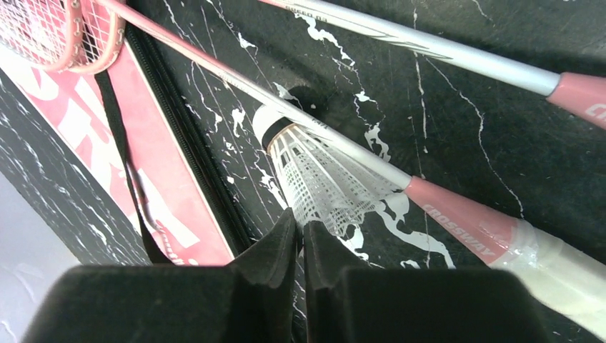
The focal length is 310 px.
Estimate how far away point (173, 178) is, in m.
0.250
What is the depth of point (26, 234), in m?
0.638
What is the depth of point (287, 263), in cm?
8.5
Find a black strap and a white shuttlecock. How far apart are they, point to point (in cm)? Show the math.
Black strap: at (106, 96), depth: about 24.4 cm
White shuttlecock: at (333, 189), depth: about 13.3 cm
Gap across the image: about 18.4 cm
Depth gap = 24.4 - 13.3 = 11.1 cm
Total distance = sqrt(gap across the image^2 + depth gap^2) = sqrt(18.4^2 + 11.1^2) = 21.5 cm
